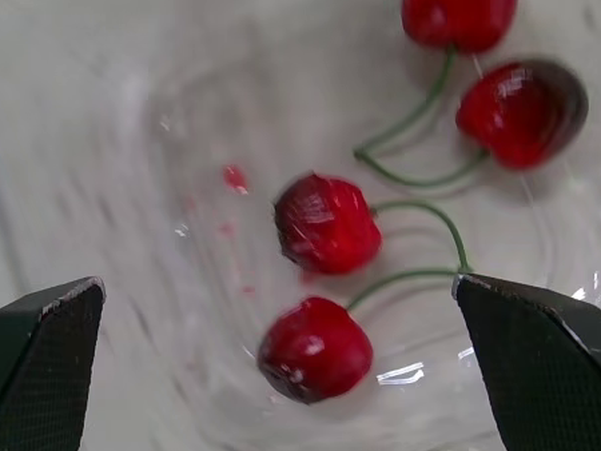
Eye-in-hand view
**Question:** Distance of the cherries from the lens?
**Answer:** roughly 0.153 meters

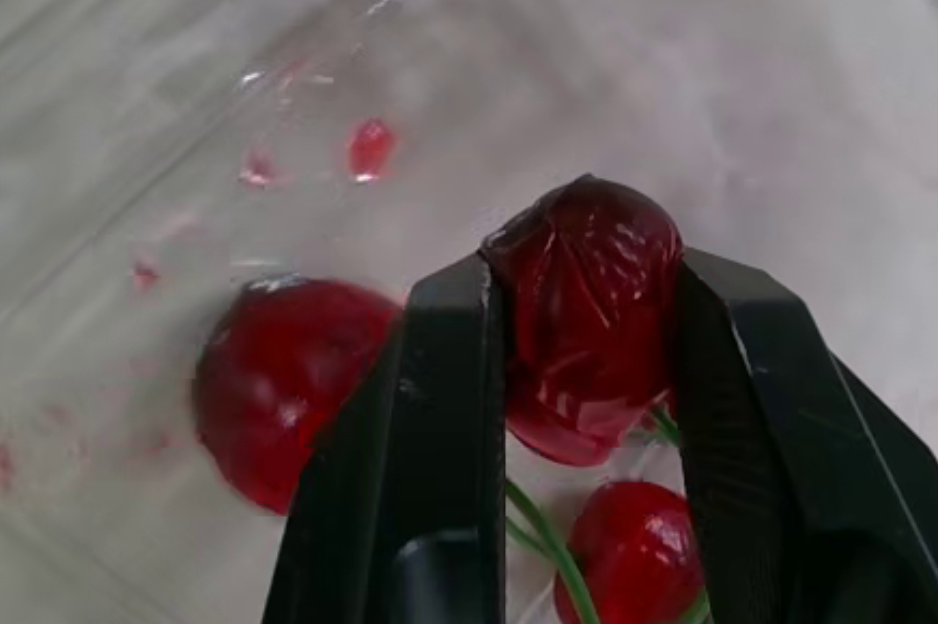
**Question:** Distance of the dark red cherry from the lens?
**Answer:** roughly 0.086 meters

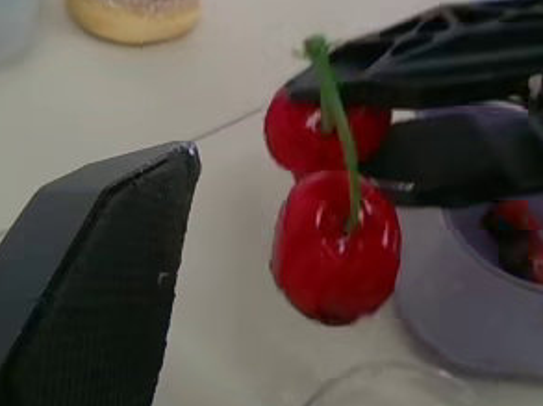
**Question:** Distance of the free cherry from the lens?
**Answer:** roughly 0.136 meters

